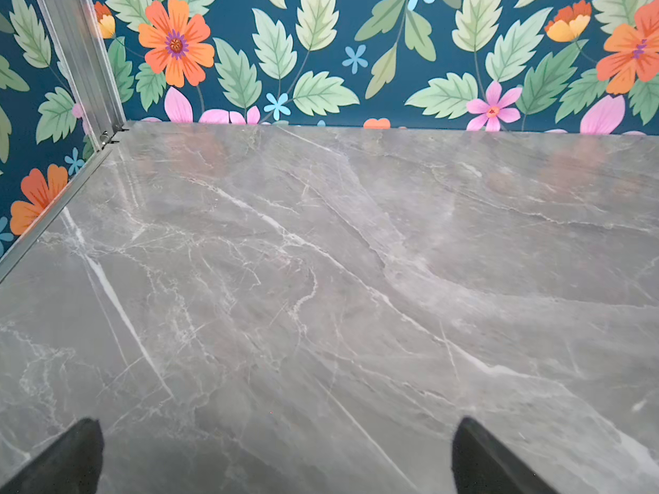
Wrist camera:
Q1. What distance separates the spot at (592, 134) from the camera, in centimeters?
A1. Around 44.6 cm.

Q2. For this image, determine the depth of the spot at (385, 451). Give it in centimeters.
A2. Roughly 18.2 cm from the viewpoint.

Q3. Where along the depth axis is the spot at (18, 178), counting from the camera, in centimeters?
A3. Its depth is about 30.4 cm.

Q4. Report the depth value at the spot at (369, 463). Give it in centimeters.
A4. About 17.7 cm.

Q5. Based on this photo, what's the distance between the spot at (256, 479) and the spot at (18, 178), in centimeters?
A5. Just about 33.6 cm.

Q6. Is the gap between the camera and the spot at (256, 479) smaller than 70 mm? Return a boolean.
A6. false

